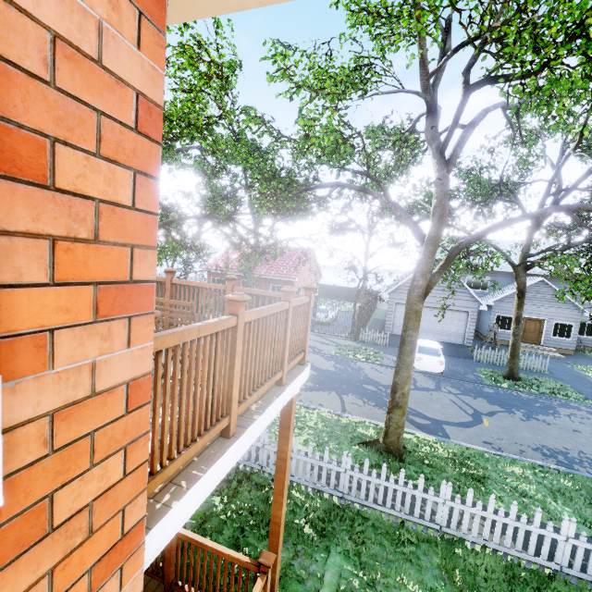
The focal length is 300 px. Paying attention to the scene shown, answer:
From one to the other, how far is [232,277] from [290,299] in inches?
55.8

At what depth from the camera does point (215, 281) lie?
104 feet

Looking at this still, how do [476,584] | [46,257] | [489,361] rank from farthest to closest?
[489,361] → [476,584] → [46,257]

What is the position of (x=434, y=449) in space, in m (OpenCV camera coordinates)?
(4.32, 4.78, 9.24)

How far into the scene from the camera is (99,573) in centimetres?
107

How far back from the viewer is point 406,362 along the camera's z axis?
8.26 meters

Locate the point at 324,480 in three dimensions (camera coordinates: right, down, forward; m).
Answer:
(0.64, 4.21, 6.76)

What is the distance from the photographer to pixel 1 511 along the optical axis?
761mm

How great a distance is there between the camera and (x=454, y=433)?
410 inches

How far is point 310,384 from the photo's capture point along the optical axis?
13477 mm

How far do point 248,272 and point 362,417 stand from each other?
13.5 m

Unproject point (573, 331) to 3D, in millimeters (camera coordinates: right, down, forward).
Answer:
(21716, 2782, 23125)

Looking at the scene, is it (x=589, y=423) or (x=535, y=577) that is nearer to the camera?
(x=535, y=577)

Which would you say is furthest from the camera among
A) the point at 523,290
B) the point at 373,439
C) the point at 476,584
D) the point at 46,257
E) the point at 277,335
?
the point at 523,290

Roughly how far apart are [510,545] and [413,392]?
26.5 feet

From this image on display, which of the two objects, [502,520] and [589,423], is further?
[589,423]

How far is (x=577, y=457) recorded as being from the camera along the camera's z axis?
962 cm

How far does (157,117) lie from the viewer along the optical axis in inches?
42.1

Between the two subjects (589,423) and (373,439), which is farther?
(589,423)

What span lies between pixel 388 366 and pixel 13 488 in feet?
58.4

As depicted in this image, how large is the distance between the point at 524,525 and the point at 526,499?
98.6 inches

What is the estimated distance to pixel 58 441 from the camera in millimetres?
877

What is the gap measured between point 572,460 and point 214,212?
19.6m
